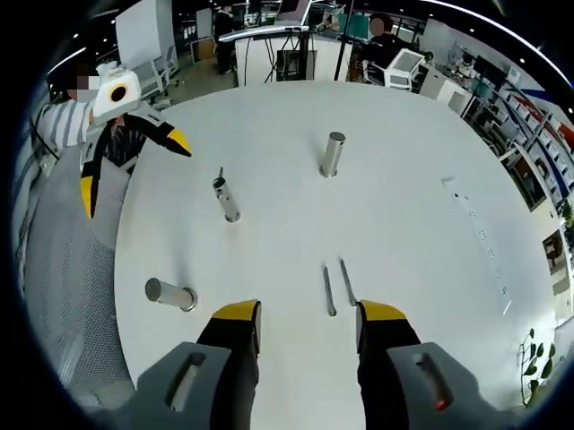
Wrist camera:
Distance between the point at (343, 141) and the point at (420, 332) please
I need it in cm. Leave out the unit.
24.5
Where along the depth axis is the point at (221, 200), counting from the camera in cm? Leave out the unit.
17.5
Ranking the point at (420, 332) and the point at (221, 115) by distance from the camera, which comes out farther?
point at (221, 115)
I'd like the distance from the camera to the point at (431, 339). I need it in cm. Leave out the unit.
15.1
